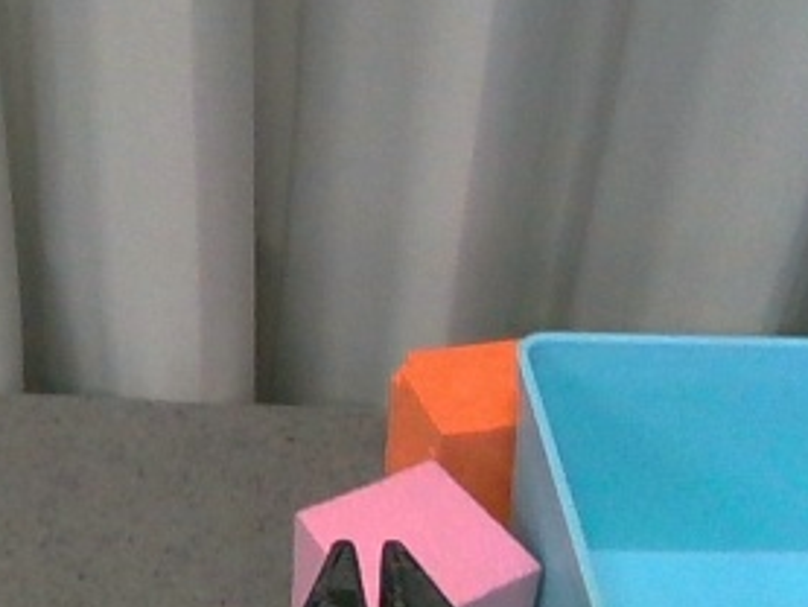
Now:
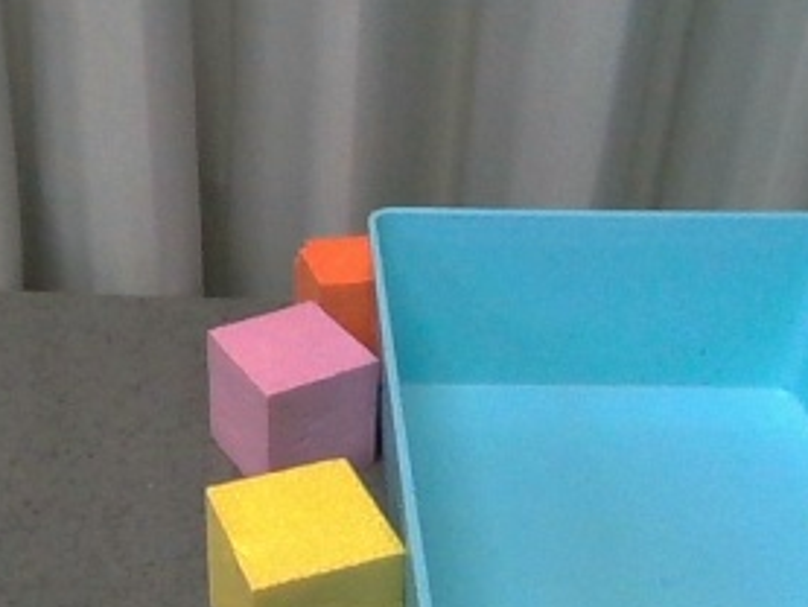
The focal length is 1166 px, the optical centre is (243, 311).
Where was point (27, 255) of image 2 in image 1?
[29, 342]
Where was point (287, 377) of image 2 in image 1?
hidden
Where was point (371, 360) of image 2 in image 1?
[530, 564]
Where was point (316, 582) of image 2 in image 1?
out of view
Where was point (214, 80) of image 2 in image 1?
[278, 126]
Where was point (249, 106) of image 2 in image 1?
[322, 159]
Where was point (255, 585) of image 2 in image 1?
out of view
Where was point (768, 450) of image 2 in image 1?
out of view
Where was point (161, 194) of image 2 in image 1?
[209, 276]
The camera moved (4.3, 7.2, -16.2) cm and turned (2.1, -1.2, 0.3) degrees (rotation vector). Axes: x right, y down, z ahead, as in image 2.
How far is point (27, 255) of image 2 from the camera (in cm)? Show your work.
Same point in image 1: (29, 342)
Lens distortion: small
Corrected for the turn = (29, 342) rotated by (-2.1, 1.2, -0.3) degrees = (54, 386)
Shift in y = 386 - 255 = 131 px
Pixels from centre = 386 - 311 = 75 px
Depth = (focal length * move down - pixels from centre * move ahead) / shift = (1166 * 7.2 - 75 * (-16.2)) / 131 = (8395.2 - (-1215)) / 131 = 9610.2 / 131 = 73.4 cm
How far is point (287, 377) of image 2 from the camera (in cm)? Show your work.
Same point in image 1: hidden, so can't triangulate
Depth by eye ≈ 51.2 cm
